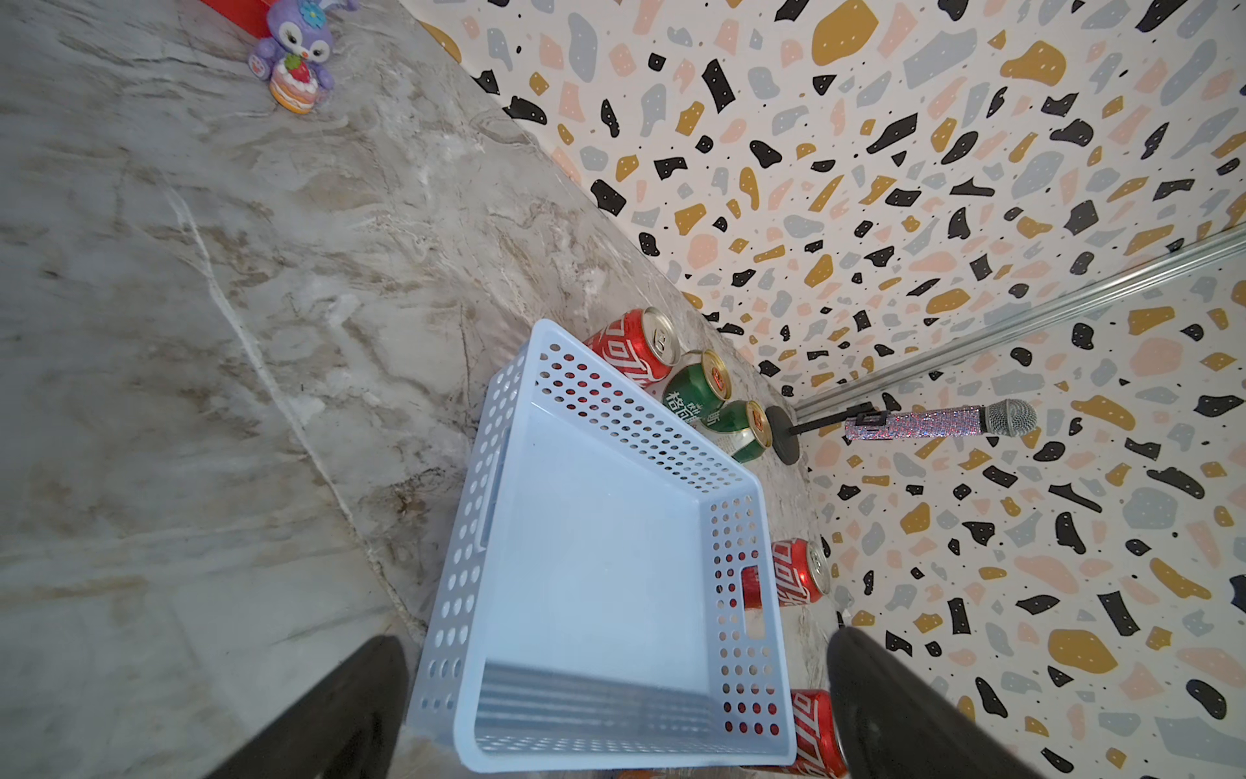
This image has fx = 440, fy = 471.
The mic stand at (x=785, y=431) and the red can at (x=638, y=345) sit about 567 millimeters from each other.
The span of the red can at (x=638, y=345) from edge to edge is 60 millimeters.
The z-distance from the camera to the bright green can at (x=698, y=391) is 416 millimeters.
